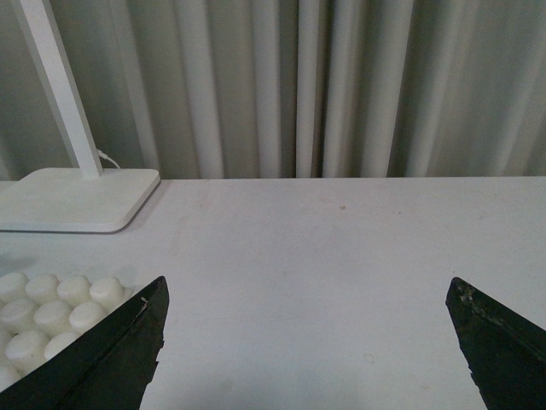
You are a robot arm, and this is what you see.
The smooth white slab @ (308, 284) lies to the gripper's right.
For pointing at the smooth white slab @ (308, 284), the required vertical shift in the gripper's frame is down.
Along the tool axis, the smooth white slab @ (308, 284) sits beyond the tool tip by 18.2 centimeters.
